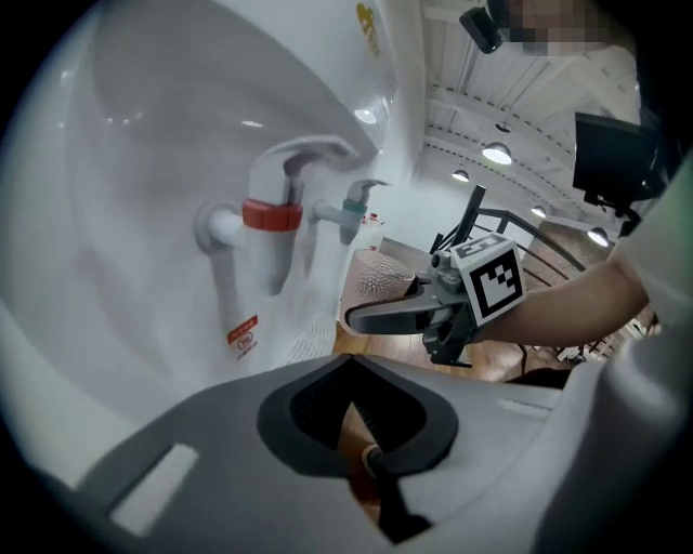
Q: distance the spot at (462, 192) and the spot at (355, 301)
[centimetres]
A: 556 centimetres
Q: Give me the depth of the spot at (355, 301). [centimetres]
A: 19 centimetres
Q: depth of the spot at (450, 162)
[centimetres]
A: 376 centimetres
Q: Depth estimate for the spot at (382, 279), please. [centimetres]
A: 18 centimetres
